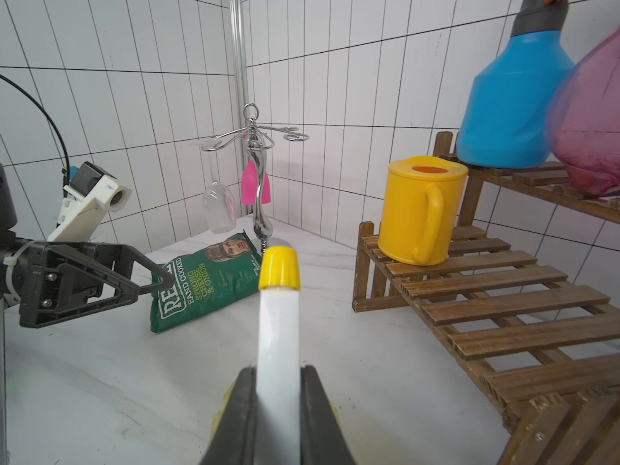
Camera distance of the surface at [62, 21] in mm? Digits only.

478

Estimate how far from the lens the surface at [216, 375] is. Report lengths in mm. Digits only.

380

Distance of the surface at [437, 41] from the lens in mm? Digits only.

524

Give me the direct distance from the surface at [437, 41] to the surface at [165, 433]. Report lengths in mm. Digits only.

742

